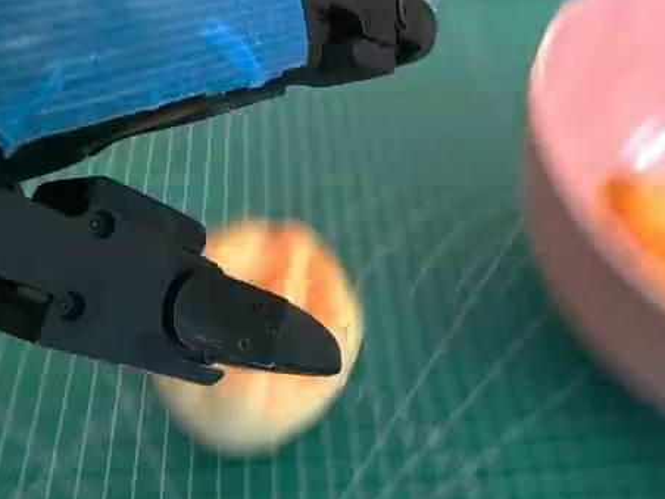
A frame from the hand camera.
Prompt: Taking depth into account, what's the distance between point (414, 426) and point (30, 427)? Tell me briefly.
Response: The 3D distance between point (414, 426) and point (30, 427) comes to 14.4 centimetres.

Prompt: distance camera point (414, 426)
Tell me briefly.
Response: The camera sees point (414, 426) at a depth of 22.2 centimetres.

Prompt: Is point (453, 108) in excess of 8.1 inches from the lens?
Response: yes

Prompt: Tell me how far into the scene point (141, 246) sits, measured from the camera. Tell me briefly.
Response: The range from the camera to point (141, 246) is 9.1 centimetres.

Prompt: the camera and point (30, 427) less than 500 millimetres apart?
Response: yes

